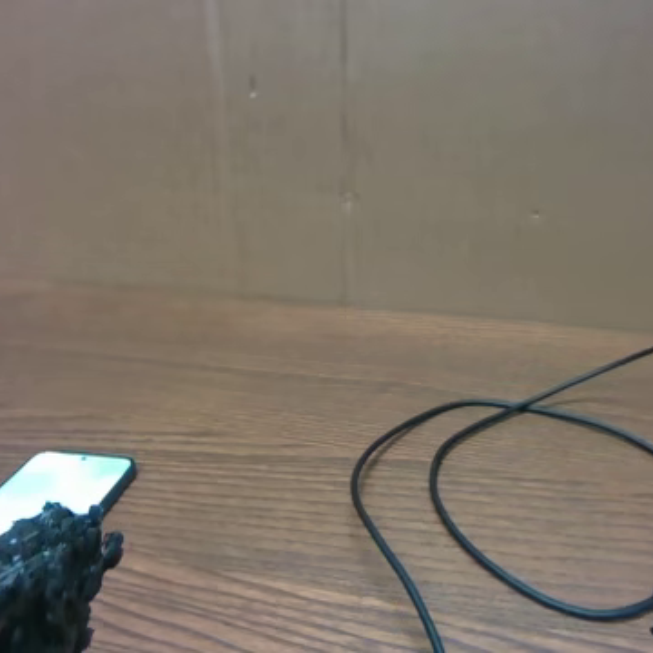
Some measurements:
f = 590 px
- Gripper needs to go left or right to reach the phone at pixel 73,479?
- Left.
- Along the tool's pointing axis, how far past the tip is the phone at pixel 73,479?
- Roughly 9.0 in.
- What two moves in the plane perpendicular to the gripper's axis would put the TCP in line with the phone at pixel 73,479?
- Left by 8.1 in and down by 7.0 in.
